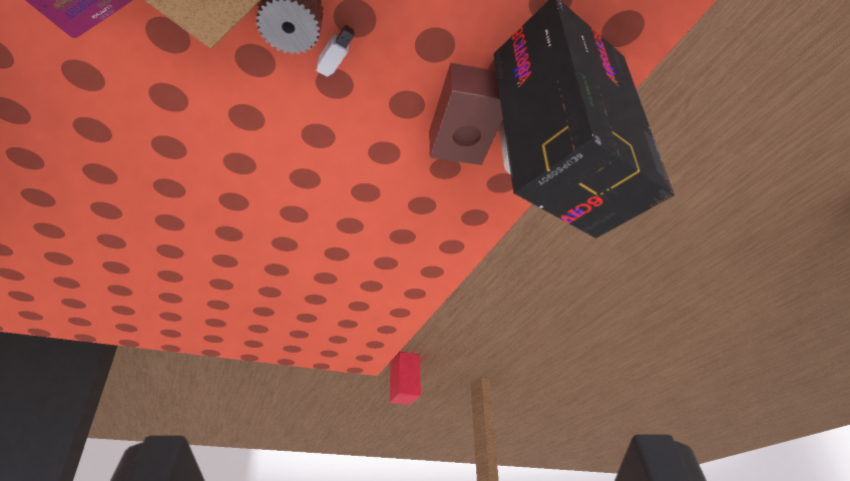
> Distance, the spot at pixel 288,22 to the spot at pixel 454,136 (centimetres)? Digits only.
14.2
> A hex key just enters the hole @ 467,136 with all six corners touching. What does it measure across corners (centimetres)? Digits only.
2.2
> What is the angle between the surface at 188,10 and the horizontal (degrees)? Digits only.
0
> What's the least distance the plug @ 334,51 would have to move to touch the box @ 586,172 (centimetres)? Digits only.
9.8
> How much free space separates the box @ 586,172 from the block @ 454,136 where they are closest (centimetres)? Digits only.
0.6
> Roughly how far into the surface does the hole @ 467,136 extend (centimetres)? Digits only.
0.5
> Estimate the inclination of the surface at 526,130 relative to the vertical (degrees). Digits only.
0
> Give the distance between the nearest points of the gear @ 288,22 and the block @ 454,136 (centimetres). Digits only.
9.4
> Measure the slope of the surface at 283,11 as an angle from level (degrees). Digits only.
0
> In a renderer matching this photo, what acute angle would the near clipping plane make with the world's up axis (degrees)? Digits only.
34
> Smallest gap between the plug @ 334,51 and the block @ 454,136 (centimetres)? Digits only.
7.1
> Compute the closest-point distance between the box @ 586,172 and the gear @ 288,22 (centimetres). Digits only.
11.9
